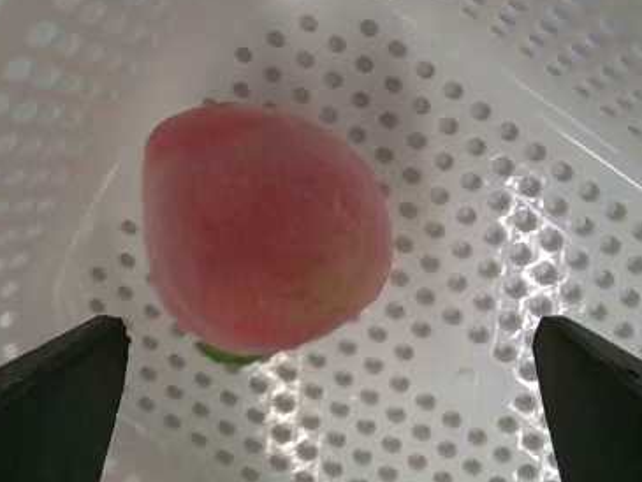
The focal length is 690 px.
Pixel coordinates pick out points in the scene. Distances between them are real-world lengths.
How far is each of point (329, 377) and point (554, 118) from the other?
4.82 inches

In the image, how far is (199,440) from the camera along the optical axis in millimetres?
264

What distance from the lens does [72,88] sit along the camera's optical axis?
0.682 feet

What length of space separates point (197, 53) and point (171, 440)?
144 mm

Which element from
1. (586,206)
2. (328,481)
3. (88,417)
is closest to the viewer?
(88,417)

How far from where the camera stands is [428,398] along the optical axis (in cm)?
25.5

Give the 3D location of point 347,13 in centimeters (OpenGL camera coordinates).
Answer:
(0.9, 7.7, -23.3)

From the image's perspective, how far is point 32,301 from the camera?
251 mm

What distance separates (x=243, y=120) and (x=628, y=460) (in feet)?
0.433

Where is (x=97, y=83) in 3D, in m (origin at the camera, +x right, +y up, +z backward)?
(-0.070, 0.049, -0.217)

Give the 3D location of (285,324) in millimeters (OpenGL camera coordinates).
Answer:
(-10, -23, -192)

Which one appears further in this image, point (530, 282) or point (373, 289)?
point (530, 282)

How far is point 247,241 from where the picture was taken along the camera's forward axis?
0.187m

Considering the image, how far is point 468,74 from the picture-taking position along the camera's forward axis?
0.234m

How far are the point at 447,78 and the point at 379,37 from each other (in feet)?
0.089

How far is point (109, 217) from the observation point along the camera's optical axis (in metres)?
0.251

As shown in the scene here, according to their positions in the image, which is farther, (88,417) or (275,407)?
(275,407)

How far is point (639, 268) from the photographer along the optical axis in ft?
0.792

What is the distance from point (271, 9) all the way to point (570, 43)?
9.9cm

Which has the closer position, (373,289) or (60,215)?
(373,289)

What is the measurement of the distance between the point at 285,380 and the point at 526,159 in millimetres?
119

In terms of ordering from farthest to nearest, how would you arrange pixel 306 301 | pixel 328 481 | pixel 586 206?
pixel 328 481
pixel 586 206
pixel 306 301

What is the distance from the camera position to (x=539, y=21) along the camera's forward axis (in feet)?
0.640
